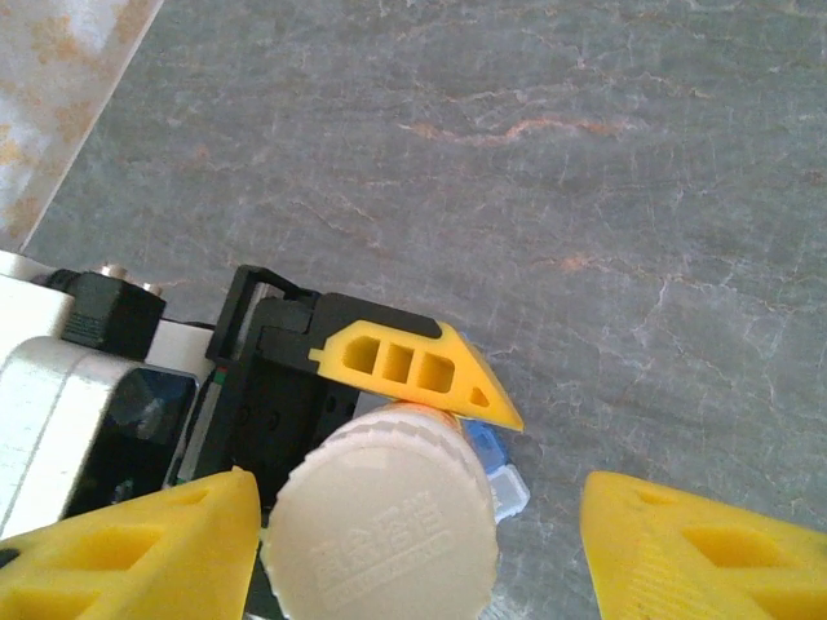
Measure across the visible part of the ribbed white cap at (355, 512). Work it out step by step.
Real span ≈ 3.8 cm
Opposite edges: (273, 512), (492, 512)
Span in pixels = 492 - 273 = 219 px
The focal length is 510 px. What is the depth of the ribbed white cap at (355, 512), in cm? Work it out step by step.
Distance = focal length × real span / span in pixels = 510 × 3.8 / 219 = 8.8 cm
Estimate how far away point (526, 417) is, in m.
0.353
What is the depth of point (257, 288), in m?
0.170
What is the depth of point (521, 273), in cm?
36.9
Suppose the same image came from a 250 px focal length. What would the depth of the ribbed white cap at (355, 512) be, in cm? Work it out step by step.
Distance = focal length × real span / span in pixels = 250 × 3.8 / 219 = 4.3 cm
